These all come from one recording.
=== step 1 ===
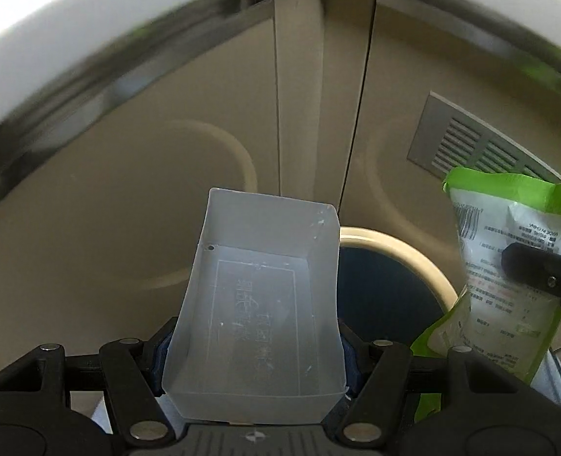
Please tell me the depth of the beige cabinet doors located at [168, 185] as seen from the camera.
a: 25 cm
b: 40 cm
a
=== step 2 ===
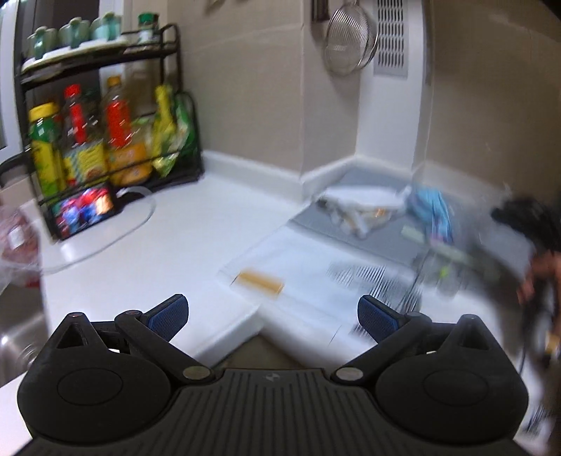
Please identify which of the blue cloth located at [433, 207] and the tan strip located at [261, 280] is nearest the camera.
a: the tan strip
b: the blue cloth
a
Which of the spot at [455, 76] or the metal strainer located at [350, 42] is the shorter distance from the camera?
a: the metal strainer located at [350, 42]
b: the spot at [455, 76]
a
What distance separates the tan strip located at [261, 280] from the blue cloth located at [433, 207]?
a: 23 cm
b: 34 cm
b
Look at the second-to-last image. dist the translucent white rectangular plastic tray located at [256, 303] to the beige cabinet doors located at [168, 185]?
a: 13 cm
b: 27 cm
a
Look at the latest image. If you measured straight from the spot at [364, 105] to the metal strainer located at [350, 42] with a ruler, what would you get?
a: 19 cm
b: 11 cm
a
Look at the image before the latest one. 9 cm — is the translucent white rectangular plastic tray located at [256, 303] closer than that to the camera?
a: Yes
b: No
b
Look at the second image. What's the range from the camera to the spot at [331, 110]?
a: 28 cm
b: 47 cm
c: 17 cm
b
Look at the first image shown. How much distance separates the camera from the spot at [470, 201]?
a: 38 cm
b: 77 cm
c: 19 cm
c
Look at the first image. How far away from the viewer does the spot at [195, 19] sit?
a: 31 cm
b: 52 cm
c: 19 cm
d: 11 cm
c
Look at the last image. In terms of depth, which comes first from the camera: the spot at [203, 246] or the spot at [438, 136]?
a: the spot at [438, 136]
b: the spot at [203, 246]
b
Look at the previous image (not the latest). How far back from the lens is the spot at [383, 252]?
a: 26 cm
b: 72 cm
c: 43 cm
c
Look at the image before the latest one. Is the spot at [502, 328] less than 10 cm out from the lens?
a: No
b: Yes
a
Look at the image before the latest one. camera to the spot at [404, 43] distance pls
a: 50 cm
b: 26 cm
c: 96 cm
b
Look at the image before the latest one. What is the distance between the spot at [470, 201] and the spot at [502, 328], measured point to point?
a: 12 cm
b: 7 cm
b
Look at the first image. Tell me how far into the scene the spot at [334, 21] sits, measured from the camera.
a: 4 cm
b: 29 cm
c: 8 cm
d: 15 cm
b
